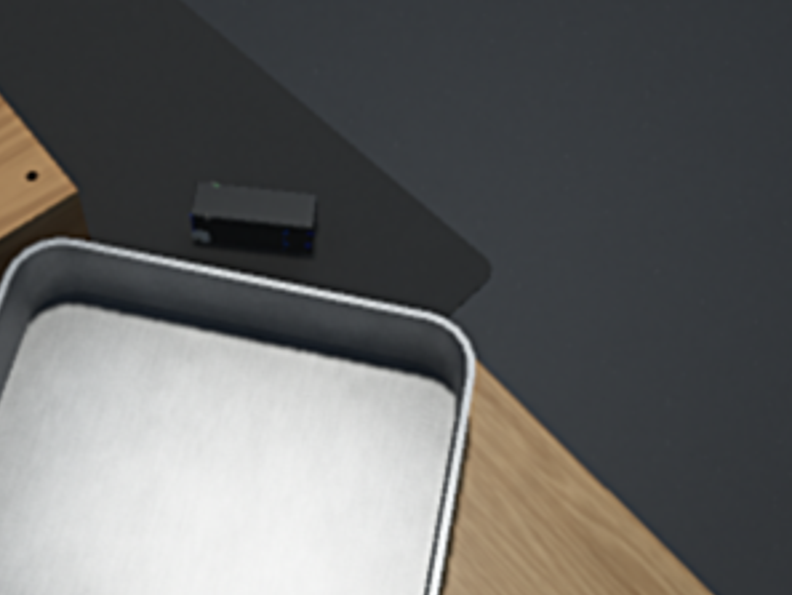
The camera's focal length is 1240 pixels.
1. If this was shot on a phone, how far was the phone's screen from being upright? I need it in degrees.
62°
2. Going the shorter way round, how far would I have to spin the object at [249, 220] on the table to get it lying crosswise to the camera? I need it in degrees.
5°
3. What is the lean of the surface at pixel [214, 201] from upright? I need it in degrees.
89°
